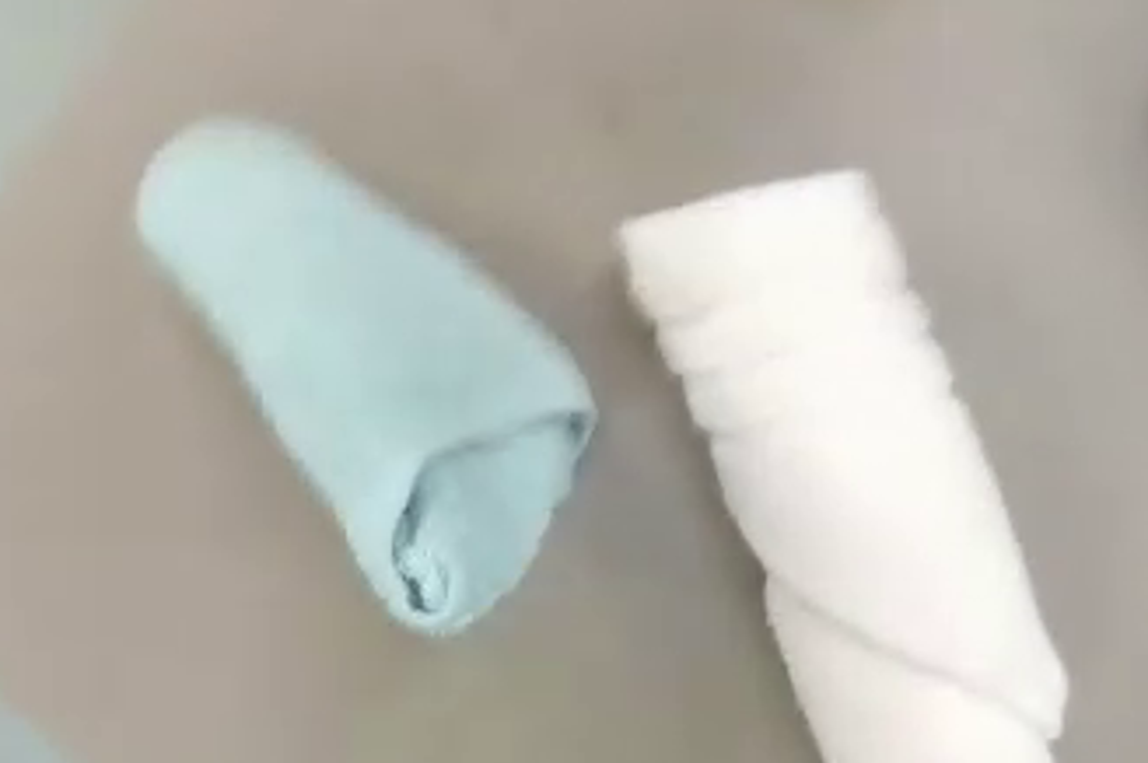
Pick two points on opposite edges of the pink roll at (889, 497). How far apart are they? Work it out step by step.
Actual span ≈ 7.7 cm
Edges: (757, 552), (984, 459)
Span in the image = sqrt((984 - 757)^2 + (552 - 459)^2) = 245 px
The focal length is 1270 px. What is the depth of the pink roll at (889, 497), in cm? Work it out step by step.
Depth = focal length * actual span / span in the image = 1270 * 7.7 / 245 = 39.9 cm
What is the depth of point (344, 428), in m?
0.28
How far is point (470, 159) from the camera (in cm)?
44.0
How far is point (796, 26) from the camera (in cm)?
42.6
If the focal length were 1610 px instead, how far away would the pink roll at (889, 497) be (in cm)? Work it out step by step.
Depth = focal length * actual span / span in the image = 1610 * 7.7 / 245 = 50.6 cm
